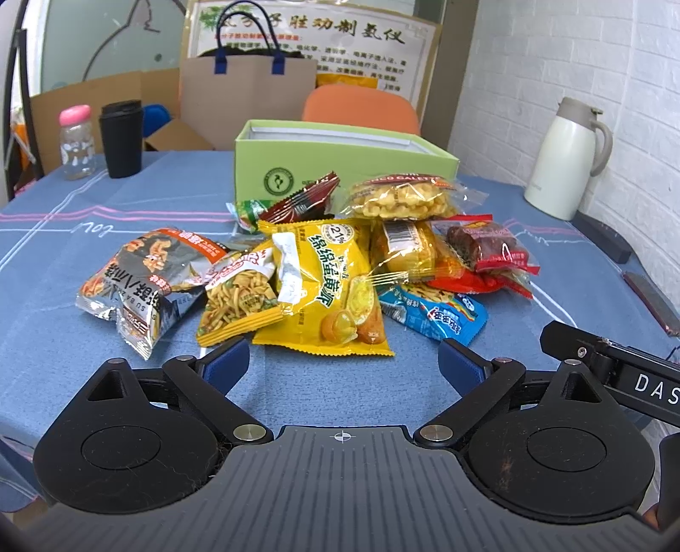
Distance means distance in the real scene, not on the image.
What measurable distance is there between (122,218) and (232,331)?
0.843ft

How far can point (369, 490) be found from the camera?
0.045 m

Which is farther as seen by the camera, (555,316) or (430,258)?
(555,316)

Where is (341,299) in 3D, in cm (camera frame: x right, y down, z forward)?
(-0.4, 2.1, 21.3)

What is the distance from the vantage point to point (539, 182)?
56.8 cm

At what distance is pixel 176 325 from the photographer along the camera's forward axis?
206 mm

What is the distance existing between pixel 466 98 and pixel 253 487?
4.375ft

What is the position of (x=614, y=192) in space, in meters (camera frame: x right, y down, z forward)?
(0.571, -0.161, 0.483)

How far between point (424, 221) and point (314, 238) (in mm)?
90

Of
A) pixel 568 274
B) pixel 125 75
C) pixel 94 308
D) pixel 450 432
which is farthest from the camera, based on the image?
pixel 125 75

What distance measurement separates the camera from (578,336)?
0.399 feet

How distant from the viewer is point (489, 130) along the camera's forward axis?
936 mm

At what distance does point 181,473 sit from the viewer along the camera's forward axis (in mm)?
44

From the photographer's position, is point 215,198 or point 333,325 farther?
point 215,198

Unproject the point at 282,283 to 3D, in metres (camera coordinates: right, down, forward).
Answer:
(-0.044, 0.011, 0.212)

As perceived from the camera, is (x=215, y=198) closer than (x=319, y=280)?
No

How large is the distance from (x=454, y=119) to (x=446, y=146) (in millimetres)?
126

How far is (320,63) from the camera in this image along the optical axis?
1000 mm

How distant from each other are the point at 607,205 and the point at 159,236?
0.778 m

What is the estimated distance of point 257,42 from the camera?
0.910 meters

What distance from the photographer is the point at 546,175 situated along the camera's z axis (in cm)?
54.7

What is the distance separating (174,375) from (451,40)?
53.65 inches

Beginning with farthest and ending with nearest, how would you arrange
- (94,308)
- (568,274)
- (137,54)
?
(137,54)
(568,274)
(94,308)
